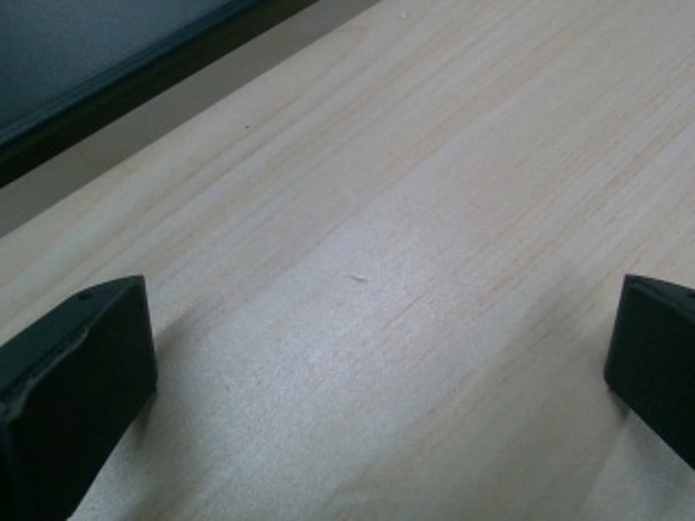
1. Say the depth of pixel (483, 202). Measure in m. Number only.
0.147
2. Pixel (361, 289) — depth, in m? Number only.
0.136
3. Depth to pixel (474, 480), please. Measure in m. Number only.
0.116
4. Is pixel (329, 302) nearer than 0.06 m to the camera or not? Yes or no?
No.
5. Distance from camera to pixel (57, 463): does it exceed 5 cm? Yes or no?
Yes.
